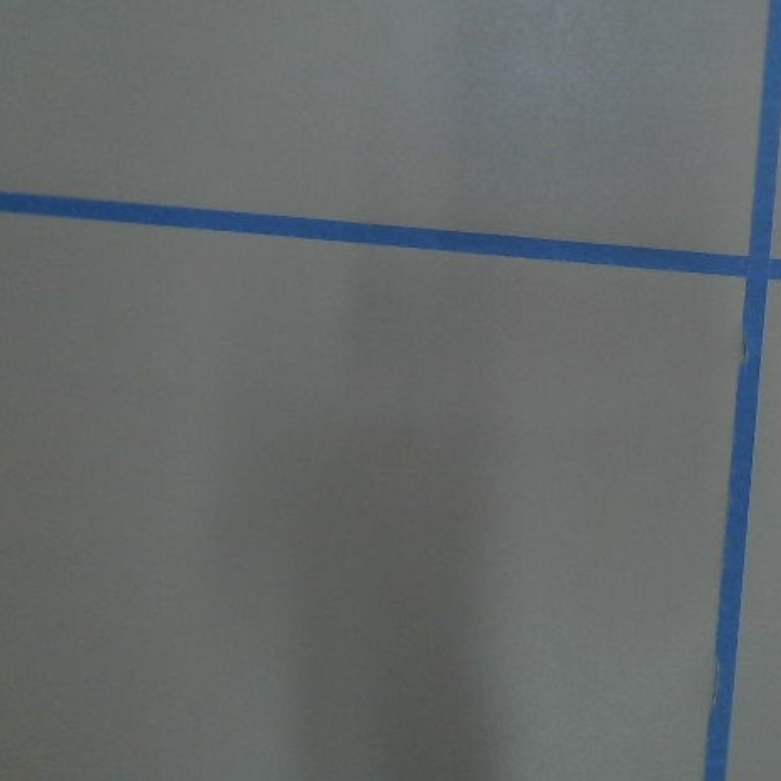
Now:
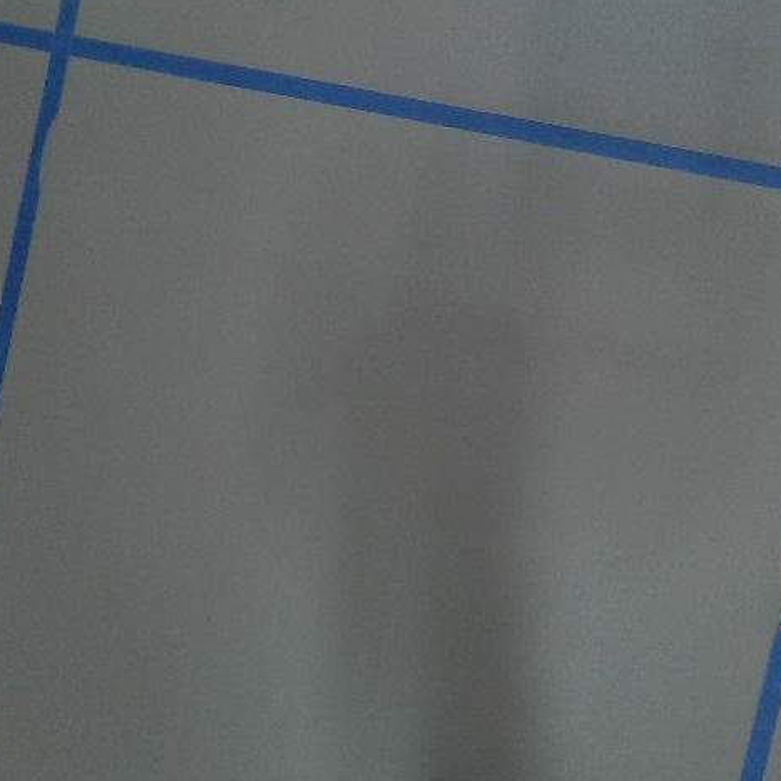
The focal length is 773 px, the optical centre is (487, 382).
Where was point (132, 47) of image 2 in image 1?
[7, 190]
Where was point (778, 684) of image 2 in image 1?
[720, 763]
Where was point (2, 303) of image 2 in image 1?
out of view
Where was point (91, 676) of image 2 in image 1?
out of view
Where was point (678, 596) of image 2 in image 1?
[608, 683]
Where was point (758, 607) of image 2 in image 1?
[689, 685]
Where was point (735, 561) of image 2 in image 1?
[660, 640]
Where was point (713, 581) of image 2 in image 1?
[641, 663]
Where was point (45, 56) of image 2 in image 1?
out of view
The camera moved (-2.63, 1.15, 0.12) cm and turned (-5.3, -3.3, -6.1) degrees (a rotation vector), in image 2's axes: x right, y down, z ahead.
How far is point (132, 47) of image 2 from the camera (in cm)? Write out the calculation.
In image 1: (7, 190)
Lens distortion: small
With the camera's turn undone = (7, 190) rotated by (5.3, 3.3, 6.1) degrees = (80, 72)
Shift in x = 80 - 132 = -52 px
Pixels from centre = 80 - 487 = -407 px
Depth = (focal length * move right - pixels from centre * move ahead) / shift = (773 * (-2.63) - (-407) * 0.12) / (-52) = (-2032.99 - (-48.84)) / (-52) = -1984.15 / (-52) = 38.2 cm
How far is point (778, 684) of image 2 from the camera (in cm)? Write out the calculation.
In image 1: (720, 763)
Lens distortion: small
With the camera's turn undone = (720, 763) rotated by (5.3, 3.3, 6.1) degrees = (721, 707)
Shift in x = 721 - 778 = -57 px
Pixels from centre = 721 - 487 = 234 px
Depth = (focal length * move right - pixels from centre * move ahead) / shift = (773 * (-2.63) - 234 * 0.12) / (-57) = (-2032.99 - 28.08) / (-57) = -2061.07 / (-57) = 36.2 cm
